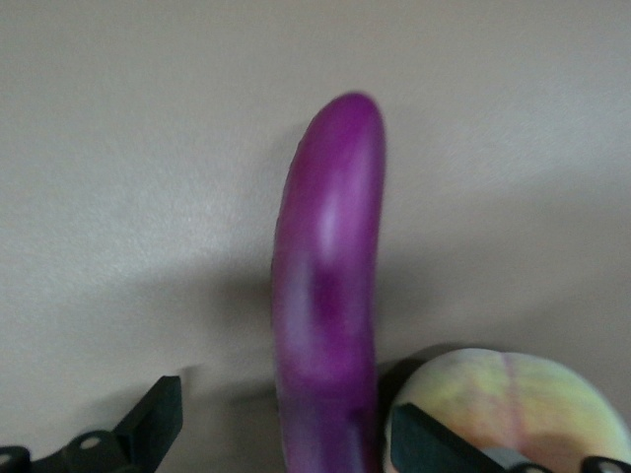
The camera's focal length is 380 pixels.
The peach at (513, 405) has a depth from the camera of 13.7 centimetres.
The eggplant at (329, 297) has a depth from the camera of 13.4 centimetres.
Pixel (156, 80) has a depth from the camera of 16.5 centimetres.
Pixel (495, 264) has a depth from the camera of 18.9 centimetres.
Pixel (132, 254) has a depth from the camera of 15.8 centimetres.
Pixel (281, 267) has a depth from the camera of 14.0 centimetres.
